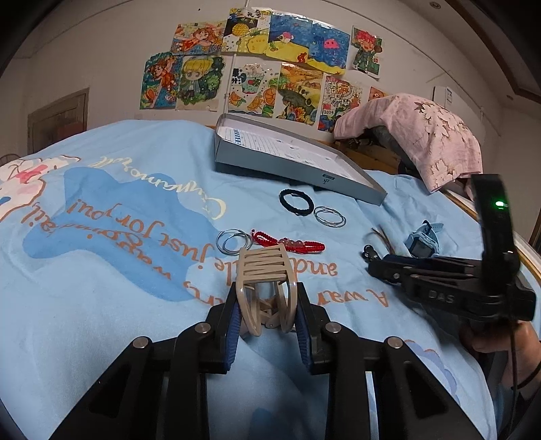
Seen from the camera, the point at (x=232, y=307) lies at a depth of 9.3 cm.
The distance from the camera to the point at (x=375, y=91) is 99.1 cm.
The distance between the lens and the point at (x=194, y=97) is 95.1 cm.
From the viewpoint of this photo, the point at (x=158, y=115) is 96.9 cm away.
Straight-line distance, the point at (x=182, y=71) to the point at (x=207, y=330): 133.6 cm.
Judging by eye, the point at (x=182, y=71) is 84.7 cm from the camera.
